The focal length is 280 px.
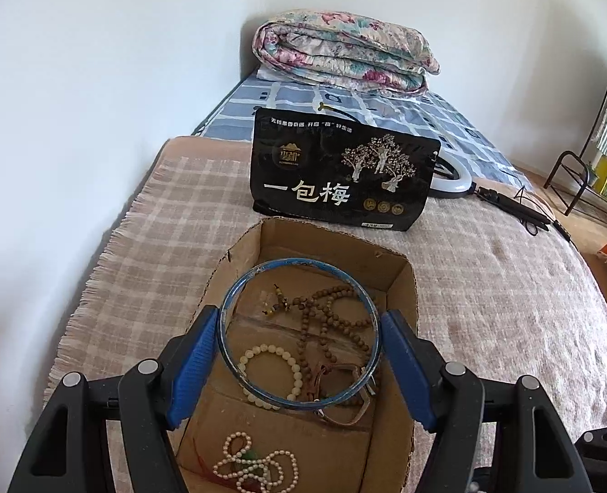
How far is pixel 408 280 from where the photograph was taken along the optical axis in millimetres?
260

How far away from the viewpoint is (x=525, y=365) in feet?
0.832

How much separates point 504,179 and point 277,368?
2.607 feet

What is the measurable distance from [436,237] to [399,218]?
0.257ft

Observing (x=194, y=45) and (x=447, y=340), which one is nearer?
(x=447, y=340)

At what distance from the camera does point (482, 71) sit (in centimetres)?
119.6

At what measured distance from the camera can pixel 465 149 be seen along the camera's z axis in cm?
74.3

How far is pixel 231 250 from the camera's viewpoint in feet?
0.813

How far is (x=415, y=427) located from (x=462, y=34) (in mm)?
1789

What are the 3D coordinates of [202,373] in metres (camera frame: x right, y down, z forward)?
(-0.036, 0.046, 0.089)

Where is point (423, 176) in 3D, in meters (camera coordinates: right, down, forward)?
(0.157, -0.090, 0.336)

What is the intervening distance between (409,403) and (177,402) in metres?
0.072

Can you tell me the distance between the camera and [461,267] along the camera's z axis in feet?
1.179

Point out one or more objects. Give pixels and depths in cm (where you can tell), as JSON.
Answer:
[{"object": "pearl strand", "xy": [257, 471]}, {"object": "cream bead bracelet", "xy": [271, 375]}, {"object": "brown bead necklace", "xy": [330, 316]}, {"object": "black snack bag", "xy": [344, 170], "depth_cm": 34.2}, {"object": "checked blanket", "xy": [503, 293], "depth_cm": 33.2}, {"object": "brown watch", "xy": [344, 407]}]

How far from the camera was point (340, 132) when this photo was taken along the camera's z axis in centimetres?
31.1

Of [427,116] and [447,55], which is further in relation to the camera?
[447,55]

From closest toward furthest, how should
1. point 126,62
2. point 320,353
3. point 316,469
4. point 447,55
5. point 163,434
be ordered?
point 163,434
point 316,469
point 320,353
point 126,62
point 447,55

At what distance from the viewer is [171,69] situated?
40.7 centimetres
